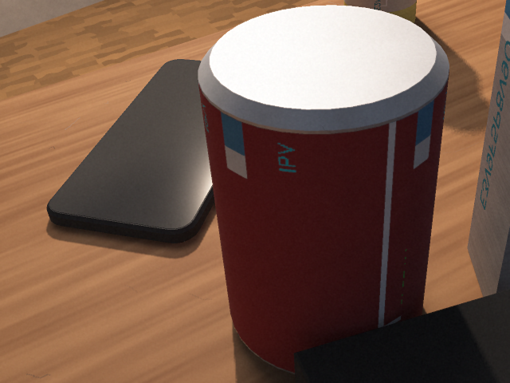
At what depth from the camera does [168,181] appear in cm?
32.9

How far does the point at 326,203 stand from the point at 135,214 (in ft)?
0.465

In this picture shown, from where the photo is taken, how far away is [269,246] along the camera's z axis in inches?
8.14

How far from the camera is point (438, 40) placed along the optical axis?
1.451 ft

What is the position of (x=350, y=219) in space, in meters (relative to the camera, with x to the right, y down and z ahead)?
(0.027, 0.008, 0.194)

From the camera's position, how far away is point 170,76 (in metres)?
0.413

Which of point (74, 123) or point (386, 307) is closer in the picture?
point (386, 307)

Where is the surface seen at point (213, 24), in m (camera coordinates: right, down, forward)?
(-0.150, -0.600, 2.467)

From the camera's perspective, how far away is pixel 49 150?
1.224ft

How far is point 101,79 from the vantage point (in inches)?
17.07

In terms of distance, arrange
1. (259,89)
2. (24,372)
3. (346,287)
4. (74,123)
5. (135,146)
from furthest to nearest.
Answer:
(74,123)
(135,146)
(24,372)
(346,287)
(259,89)

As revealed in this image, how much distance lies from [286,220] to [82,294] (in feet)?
0.407

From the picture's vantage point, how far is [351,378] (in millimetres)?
207

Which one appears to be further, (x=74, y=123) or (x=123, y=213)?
(x=74, y=123)

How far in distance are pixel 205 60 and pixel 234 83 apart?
0.070 feet

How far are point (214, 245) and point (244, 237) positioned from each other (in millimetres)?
92

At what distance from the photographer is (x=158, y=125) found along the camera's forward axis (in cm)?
36.9
